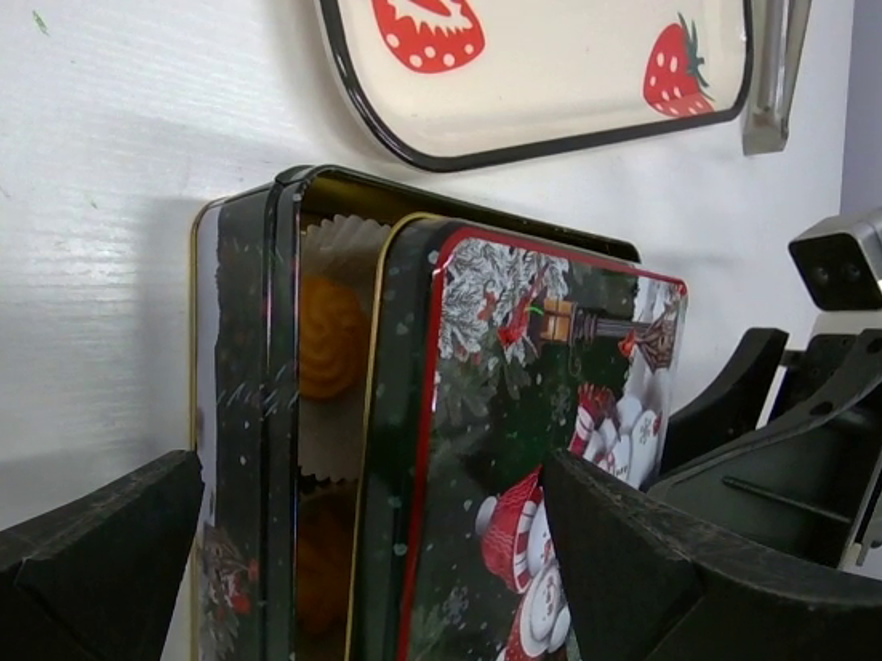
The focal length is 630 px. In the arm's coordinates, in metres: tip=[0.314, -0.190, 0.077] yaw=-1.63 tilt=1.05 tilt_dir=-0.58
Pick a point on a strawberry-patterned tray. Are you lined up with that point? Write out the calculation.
Strawberry-patterned tray: pixel (460, 84)
Going straight down, the gripper lands at: (370, 461)
Error right in the picture ≈ 0.094 m
Error up in the picture ≈ 0.135 m
Picture right, in the arm's axes = (cos(yaw), sin(yaw)) = (cos(-1.63), sin(-1.63)) = (-0.059, -0.998)
Picture up, in the arm's axes = (-sin(yaw), cos(yaw)) = (0.998, -0.059)
Move = error right · picture right + error up · picture up = 0.094 · (-0.059, -0.998) + 0.135 · (0.998, -0.059) = (0.129, -0.102) m
Target = tip + move = (0.314, -0.190) + (0.129, -0.102) = (0.443, -0.292) m
Distance to move = √(0.129² + (-0.102)²) = 0.164 m
Lined up (within 0.02 m)? 0.164 ≥ 0.02, so no
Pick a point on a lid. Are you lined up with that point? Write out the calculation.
Lid: pixel (545, 356)
Going straight down, the gripper lands at: (370, 461)
Error right in the picture ≈ 0.057 m
Error up in the picture ≈ 0.024 m
Picture right, in the arm's axes = (cos(yaw), sin(yaw)) = (cos(-1.63), sin(-1.63)) = (-0.059, -0.998)
Picture up, in the arm's axes = (-sin(yaw), cos(yaw)) = (0.998, -0.059)
Move = error right · picture right + error up · picture up = 0.057 · (-0.059, -0.998) + 0.024 · (0.998, -0.059) = (0.021, -0.058) m
Target = tip + move = (0.314, -0.190) + (0.021, -0.058) = (0.335, -0.248) m
Distance to move = √(0.021² + (-0.058)²) = 0.062 m
Lined up (within 0.02 m)? 0.062 ≥ 0.02, so no
